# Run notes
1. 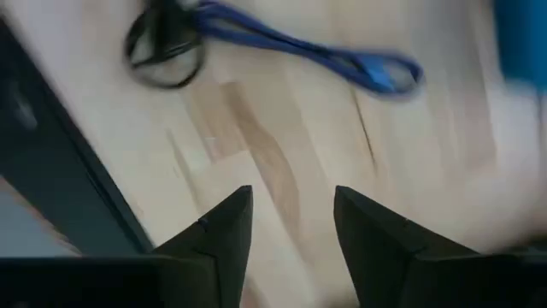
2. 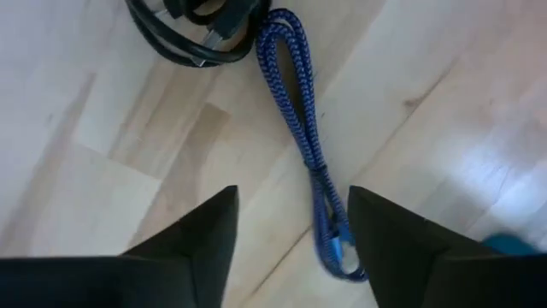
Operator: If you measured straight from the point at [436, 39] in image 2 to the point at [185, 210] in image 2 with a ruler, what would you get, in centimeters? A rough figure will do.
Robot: 15
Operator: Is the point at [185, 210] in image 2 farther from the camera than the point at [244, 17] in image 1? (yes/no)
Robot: no
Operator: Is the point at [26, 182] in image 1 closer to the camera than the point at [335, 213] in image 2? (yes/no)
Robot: no
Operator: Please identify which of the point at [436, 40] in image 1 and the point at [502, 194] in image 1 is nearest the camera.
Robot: point at [436, 40] in image 1
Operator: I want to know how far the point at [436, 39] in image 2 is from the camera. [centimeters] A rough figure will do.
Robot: 12
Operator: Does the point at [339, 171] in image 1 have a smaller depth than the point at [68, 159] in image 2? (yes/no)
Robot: no
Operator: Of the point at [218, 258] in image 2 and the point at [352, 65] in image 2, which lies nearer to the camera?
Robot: point at [218, 258] in image 2
